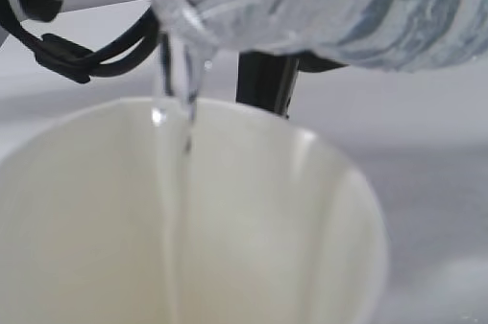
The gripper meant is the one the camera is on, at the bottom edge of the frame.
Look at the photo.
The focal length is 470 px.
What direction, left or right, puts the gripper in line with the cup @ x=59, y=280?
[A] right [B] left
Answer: B
